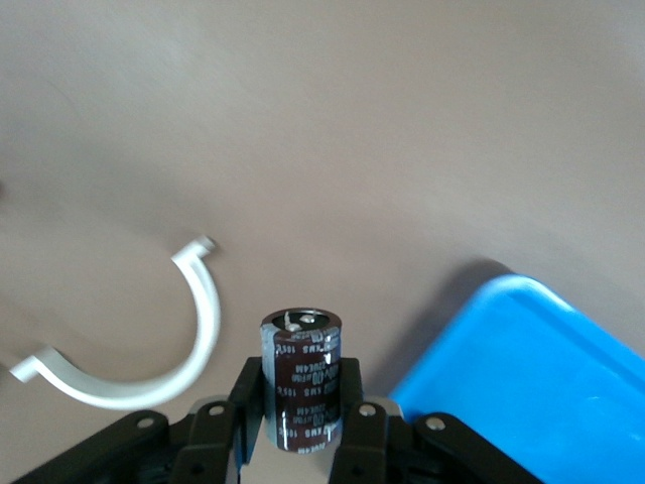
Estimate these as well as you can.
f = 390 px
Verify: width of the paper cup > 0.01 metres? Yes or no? The camera can't see the paper cup from here.
